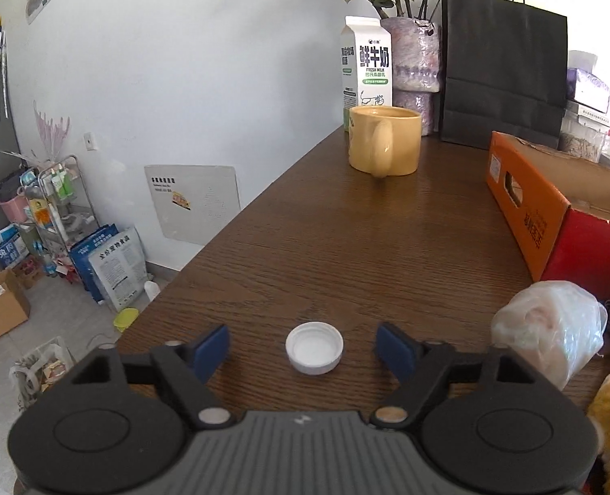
Query: Camera distance of point (343, 367)? (Unit: inches)
Result: 6 inches
Query: What's the z-distance of point (137, 182) from the camera? (Unit: inches)
Result: 42 inches
Query: How far does point (377, 108) lie from the point of view of this shot? (Unit: inches)
Result: 15 inches
Query: Can you tell how far point (273, 143) is from the camera? (Unit: inches)
Result: 31 inches
Query: Guess how far point (177, 162) is from the lens. (Unit: inches)
Result: 37 inches
